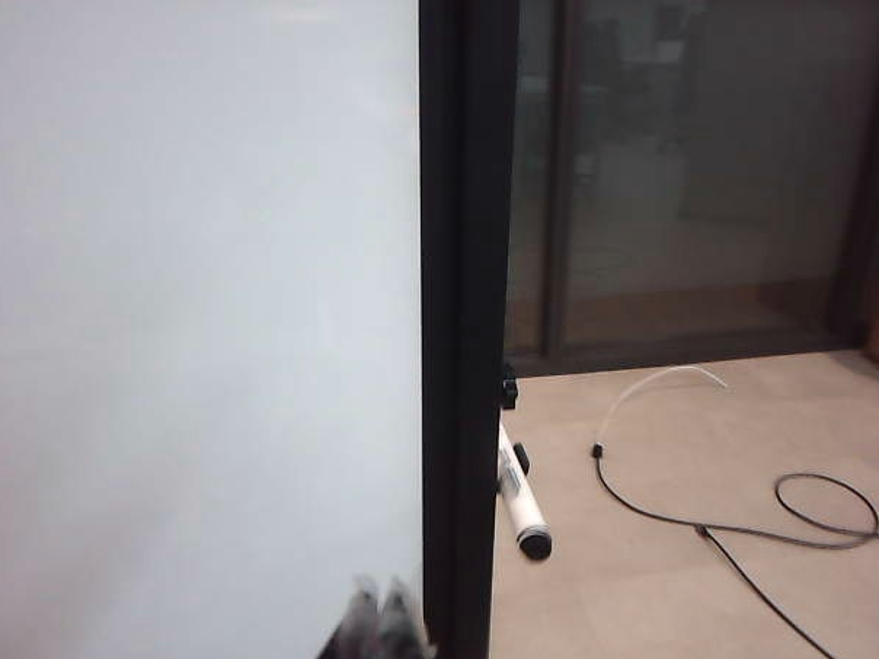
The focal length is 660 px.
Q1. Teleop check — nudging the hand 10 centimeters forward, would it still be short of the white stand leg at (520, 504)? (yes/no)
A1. yes

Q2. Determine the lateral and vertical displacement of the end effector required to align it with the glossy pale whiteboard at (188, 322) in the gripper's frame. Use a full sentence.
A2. Move the gripper 10.8 centimeters to the left and 6.3 centimeters down.

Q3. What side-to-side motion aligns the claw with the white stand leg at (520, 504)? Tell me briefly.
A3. 4.3 centimeters to the right or so.

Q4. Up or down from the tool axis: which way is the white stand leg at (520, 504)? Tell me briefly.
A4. Move down.

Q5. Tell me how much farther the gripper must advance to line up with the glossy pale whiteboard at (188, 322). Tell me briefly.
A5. 19.3 centimeters from the fingertips.

